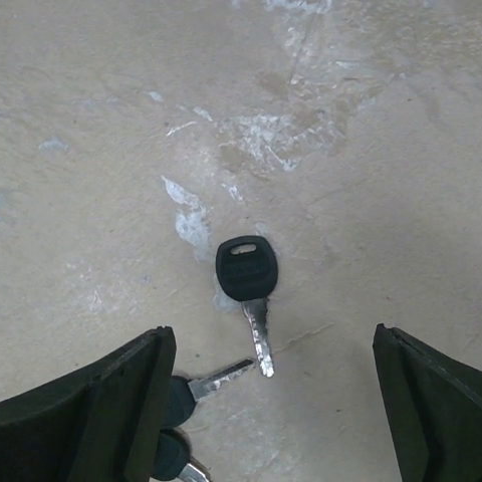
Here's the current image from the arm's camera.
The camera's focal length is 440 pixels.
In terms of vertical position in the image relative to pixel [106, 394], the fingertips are further up.
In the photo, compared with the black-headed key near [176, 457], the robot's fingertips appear higher.
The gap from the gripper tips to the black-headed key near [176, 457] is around 10 centimetres.
